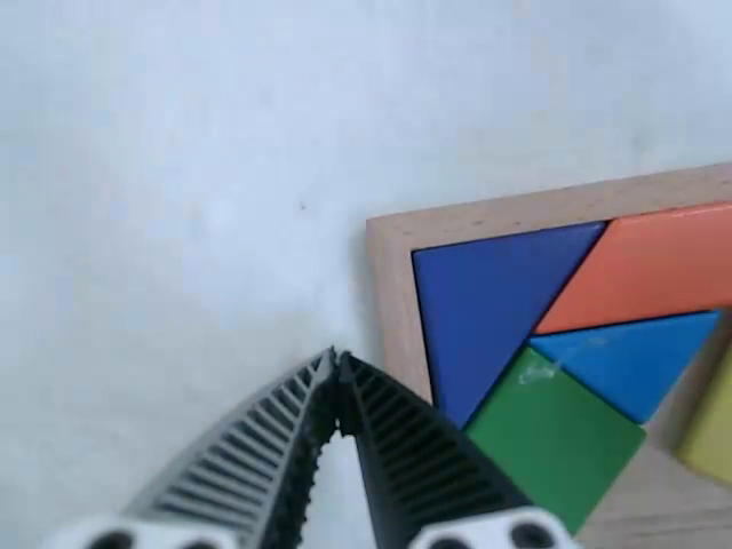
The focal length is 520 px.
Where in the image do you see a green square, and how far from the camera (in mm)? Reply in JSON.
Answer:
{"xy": [558, 438], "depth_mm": 133}

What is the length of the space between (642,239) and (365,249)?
2.82 inches

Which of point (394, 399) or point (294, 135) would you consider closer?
point (394, 399)

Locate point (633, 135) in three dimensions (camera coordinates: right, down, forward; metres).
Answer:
(0.071, -0.039, 0.140)

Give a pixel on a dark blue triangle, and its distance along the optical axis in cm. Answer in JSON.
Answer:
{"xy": [493, 301], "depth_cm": 13.4}

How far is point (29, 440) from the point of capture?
0.471 feet

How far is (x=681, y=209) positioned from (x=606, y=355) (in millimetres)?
42

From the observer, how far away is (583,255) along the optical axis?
13.3 centimetres

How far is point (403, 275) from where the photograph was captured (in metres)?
0.14

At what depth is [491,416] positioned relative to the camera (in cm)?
13.4

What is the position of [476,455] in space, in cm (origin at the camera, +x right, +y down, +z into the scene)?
(1.9, 3.2, 9.3)

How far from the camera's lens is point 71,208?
0.480ft

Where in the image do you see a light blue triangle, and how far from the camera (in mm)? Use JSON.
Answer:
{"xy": [635, 357], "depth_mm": 132}

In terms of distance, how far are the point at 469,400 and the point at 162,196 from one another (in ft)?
0.33

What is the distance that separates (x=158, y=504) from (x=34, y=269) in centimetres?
9.6

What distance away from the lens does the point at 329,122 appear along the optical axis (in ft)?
0.47

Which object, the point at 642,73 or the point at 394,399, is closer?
the point at 394,399

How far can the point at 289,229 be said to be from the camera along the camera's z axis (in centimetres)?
14.3

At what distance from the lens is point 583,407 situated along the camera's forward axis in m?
0.13
